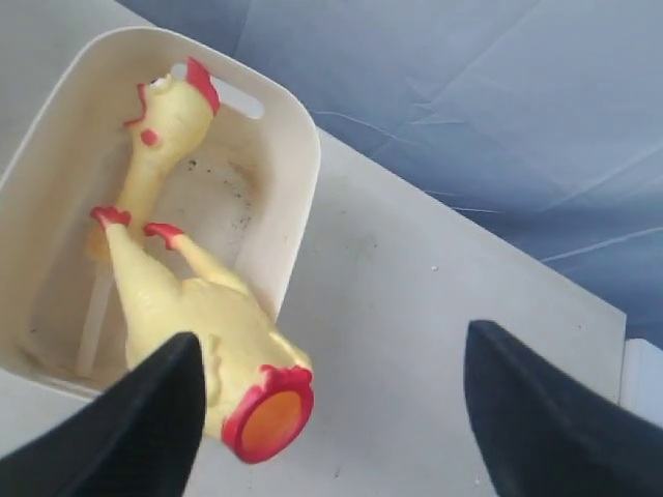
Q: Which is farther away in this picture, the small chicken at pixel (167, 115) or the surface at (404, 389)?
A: The surface at (404, 389)
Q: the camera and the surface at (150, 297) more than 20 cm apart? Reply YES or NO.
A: YES
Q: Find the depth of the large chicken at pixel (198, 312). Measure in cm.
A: 27.6 cm
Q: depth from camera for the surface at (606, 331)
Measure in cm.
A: 66.3 cm
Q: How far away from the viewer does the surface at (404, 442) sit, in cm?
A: 51.0 cm
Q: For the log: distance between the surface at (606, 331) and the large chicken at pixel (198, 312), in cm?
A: 58.3 cm
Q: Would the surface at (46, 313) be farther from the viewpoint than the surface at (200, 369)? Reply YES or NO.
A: YES
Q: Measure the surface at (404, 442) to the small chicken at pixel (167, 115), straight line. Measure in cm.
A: 37.8 cm
